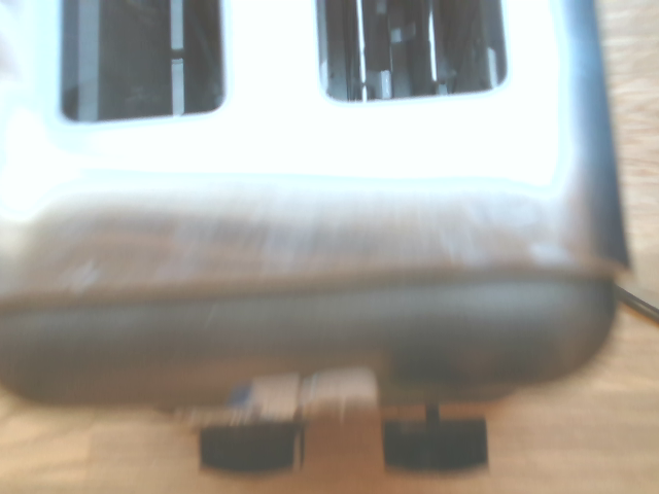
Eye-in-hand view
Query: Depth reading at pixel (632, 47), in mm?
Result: Depth: 306 mm.
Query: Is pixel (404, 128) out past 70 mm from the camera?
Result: Yes
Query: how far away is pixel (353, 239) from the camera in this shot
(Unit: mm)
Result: Maybe 120 mm.
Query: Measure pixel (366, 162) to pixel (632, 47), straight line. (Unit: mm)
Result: The distance is about 244 mm.
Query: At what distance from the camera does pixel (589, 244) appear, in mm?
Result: Close to 120 mm.
